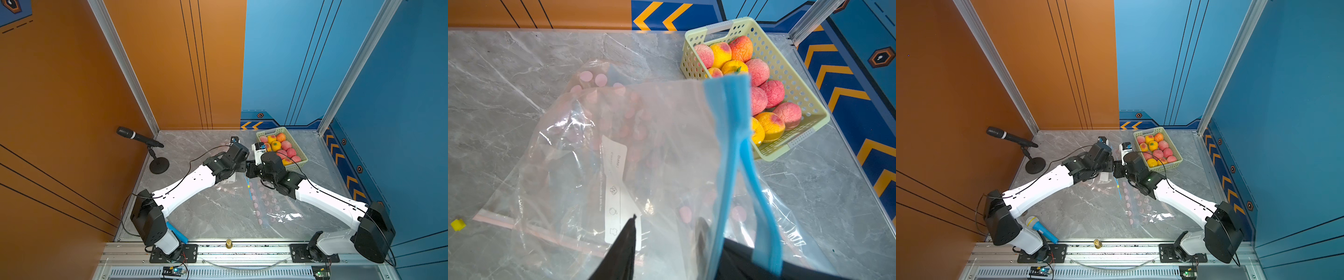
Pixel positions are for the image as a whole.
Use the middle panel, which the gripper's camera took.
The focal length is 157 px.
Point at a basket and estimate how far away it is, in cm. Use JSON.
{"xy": [797, 91], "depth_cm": 36.6}
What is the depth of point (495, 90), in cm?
30.8
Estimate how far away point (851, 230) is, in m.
0.35
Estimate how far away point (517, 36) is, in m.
0.36
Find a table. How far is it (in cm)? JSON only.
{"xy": [496, 97], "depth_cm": 30.4}
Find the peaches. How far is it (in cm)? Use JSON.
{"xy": [758, 73], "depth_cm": 37.8}
